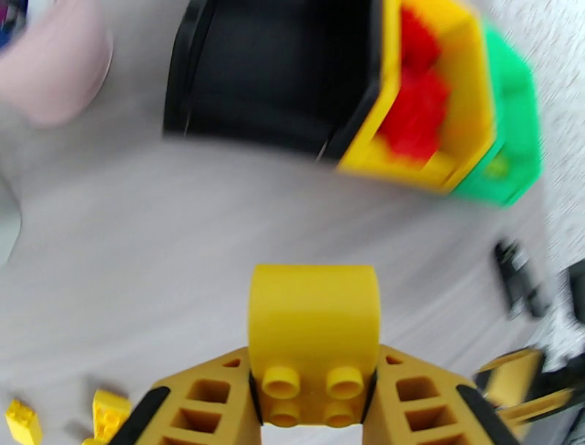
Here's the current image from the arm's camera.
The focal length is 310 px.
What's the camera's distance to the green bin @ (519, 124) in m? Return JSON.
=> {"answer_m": 0.279}
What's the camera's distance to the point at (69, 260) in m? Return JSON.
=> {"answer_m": 0.167}
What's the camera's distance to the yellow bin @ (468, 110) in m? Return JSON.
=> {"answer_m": 0.227}
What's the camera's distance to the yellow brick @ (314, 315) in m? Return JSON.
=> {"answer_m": 0.069}
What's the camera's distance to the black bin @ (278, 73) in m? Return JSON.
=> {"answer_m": 0.219}
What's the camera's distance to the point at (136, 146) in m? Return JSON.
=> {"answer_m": 0.186}
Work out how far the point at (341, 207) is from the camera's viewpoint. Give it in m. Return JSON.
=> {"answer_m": 0.250}
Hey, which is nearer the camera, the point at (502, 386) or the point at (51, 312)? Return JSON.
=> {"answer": "point at (51, 312)"}
